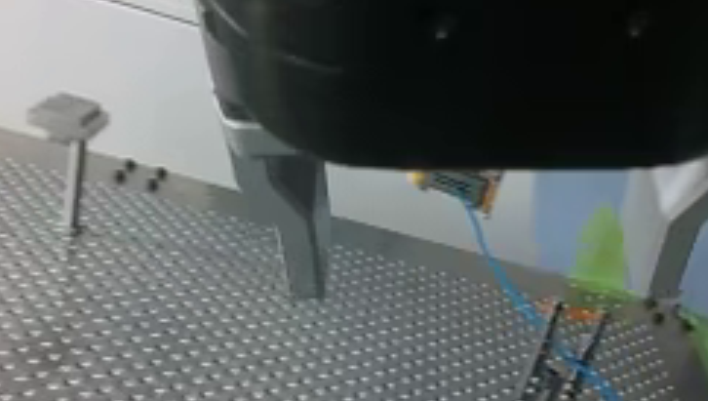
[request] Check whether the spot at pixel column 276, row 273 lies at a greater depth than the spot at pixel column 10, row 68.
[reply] No
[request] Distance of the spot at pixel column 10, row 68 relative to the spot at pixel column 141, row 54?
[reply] I get 19.4 cm.
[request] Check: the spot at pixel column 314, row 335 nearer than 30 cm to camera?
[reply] No
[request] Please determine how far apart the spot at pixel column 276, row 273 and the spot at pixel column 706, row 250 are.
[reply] roughly 60.1 cm
